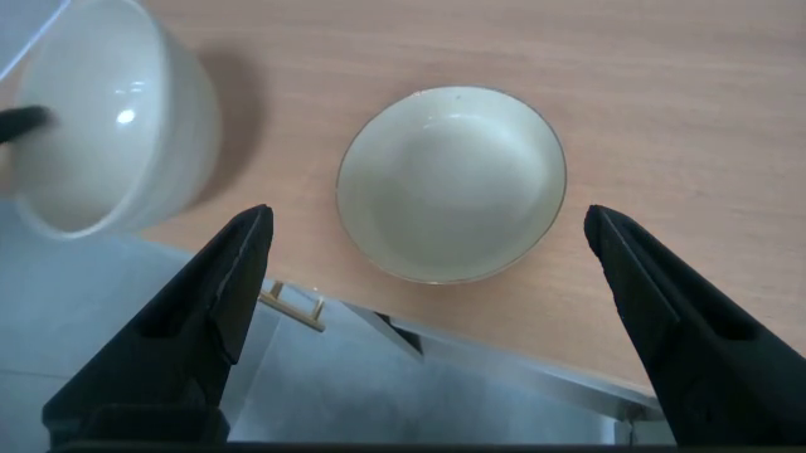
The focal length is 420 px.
Input: Determine the physical width of the bowl @ (451, 183). Tell me briefly.
Output: Best guess: 14.2 cm.
Input: Let me know the depth of the bowl @ (451, 183). Tell me briefly.
Output: Estimated at 26.7 cm.
